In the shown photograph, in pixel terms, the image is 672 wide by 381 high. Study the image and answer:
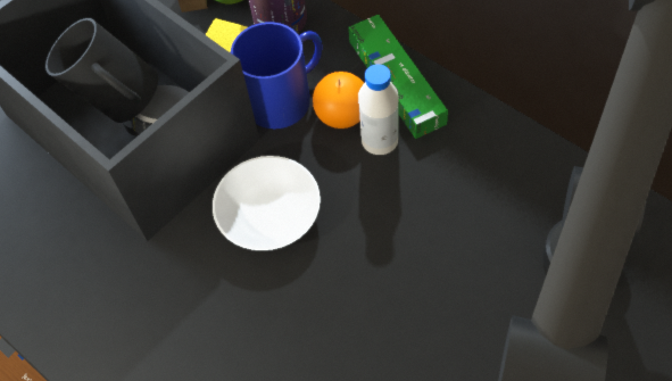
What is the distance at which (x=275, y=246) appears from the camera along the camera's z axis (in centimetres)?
103.8

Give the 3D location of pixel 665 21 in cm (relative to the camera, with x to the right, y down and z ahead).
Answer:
(25.0, -12.9, 64.2)

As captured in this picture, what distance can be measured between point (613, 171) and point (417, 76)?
0.520 meters

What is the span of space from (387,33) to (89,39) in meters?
0.397

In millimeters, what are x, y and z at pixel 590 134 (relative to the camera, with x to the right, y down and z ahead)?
(473, -104, 1580)

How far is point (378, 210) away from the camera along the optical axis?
3.541ft

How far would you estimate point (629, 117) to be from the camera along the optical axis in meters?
0.648

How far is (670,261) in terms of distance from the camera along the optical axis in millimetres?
1020

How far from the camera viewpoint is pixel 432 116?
1.106m

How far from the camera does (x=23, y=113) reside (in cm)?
107.1

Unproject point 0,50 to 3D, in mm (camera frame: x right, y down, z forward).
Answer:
(-432, -180, 1102)

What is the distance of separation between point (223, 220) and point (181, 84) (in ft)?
0.763

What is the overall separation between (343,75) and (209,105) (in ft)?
0.639

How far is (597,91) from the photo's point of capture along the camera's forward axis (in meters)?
1.479

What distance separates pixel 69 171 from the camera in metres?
1.131

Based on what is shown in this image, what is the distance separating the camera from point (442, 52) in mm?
1713
